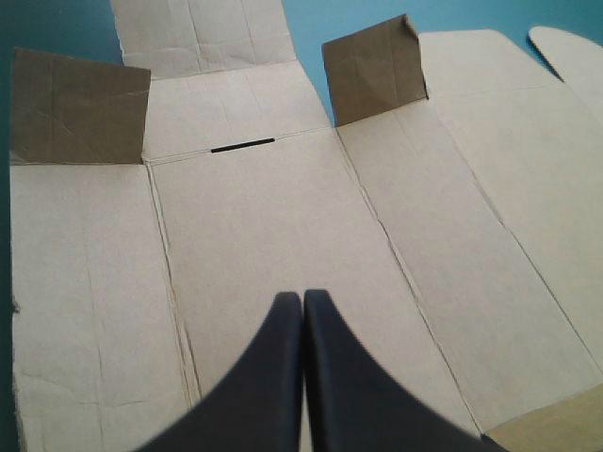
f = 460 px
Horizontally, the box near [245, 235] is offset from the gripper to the left.
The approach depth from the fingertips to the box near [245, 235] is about 0.242 meters.
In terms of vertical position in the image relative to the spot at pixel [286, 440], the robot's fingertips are further up.
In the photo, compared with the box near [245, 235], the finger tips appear lower.
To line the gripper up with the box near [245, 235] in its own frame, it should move 0.042 meters left and 0.087 meters down.
